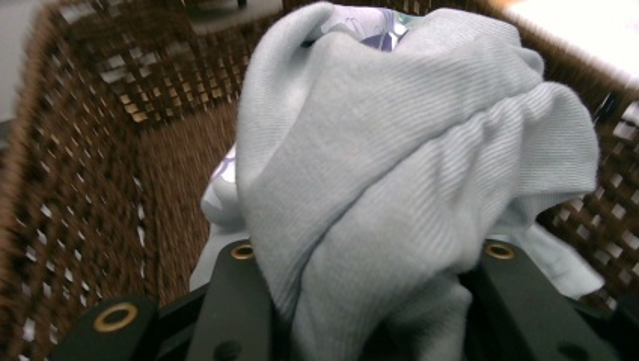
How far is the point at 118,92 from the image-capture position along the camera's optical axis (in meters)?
0.272

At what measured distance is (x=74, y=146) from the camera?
18.4cm

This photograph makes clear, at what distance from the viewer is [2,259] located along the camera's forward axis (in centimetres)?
11.2

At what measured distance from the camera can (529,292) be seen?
64 mm

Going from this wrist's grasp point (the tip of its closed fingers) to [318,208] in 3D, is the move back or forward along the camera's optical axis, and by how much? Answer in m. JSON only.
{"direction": "back", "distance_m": 0.051}

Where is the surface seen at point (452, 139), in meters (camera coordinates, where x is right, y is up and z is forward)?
(0.026, 0.008, 0.063)

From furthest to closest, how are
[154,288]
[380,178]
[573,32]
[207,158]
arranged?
[573,32], [207,158], [154,288], [380,178]

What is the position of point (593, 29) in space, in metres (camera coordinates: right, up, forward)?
(0.294, 0.164, 0.350)

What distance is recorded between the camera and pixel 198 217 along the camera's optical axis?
24.7 cm

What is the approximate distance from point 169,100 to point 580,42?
41.7 cm

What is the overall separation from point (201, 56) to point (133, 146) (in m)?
0.097

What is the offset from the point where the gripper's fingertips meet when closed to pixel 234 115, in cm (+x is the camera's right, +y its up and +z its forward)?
(-8.9, 6.9, 19.2)

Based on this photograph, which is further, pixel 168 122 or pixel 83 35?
pixel 168 122

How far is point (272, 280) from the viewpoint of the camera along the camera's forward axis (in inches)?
2.66

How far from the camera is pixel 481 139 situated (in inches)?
2.57

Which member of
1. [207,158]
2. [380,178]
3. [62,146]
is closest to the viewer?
[380,178]

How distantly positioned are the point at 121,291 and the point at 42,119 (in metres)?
0.098

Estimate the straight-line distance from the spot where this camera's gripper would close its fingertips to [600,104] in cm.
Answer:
13.8

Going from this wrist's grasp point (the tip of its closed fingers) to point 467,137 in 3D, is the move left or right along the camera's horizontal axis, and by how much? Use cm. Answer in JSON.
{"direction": "right", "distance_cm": 1.9}

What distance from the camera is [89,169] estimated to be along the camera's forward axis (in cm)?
19.1

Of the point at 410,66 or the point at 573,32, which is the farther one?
the point at 573,32

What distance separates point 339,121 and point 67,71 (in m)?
0.225

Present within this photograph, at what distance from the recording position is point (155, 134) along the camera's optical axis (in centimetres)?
29.8

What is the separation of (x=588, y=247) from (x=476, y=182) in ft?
0.552

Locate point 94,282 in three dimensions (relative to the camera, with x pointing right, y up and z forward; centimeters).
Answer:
(-11.0, -4.9, 15.8)

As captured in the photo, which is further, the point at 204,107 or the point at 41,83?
the point at 204,107
